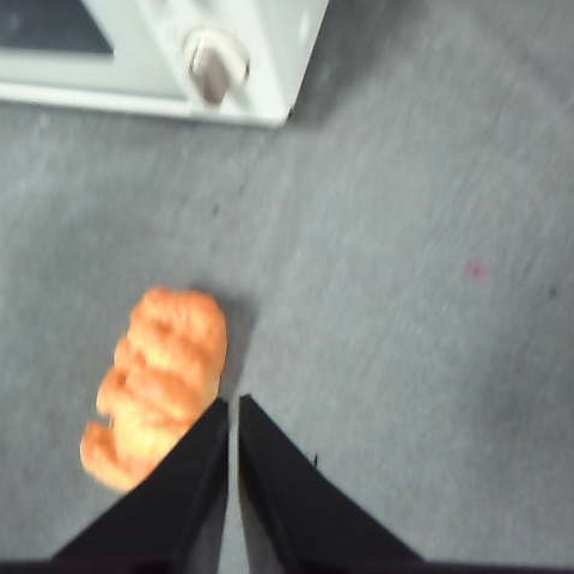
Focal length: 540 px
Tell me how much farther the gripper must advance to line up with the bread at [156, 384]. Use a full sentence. The remaining forward travel before the fingers are even with the bread at [156, 384] is 13.7 cm.
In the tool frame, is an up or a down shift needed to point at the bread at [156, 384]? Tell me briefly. Shift down.
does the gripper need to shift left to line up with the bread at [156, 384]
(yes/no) Yes
